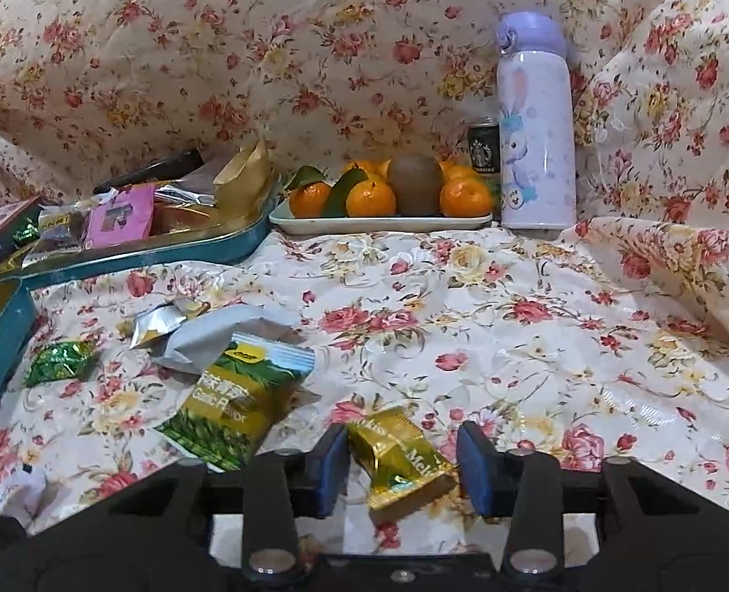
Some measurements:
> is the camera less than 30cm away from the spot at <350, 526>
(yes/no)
Yes.
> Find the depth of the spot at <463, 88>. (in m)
0.400m.
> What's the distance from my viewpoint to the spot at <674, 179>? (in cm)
24.5cm.
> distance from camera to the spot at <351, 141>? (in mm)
460mm.
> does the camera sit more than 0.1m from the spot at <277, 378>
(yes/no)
Yes.
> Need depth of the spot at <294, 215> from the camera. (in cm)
38.0cm.
